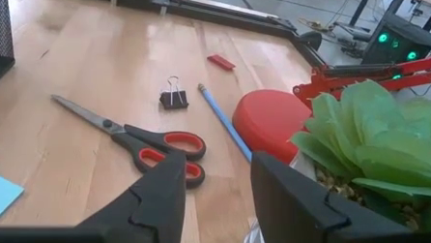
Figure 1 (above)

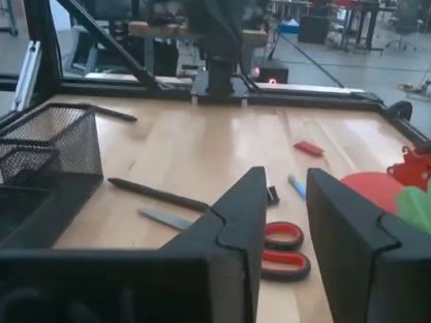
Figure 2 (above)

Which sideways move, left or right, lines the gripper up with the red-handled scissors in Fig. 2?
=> Right
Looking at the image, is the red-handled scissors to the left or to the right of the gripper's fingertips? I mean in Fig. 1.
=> Left
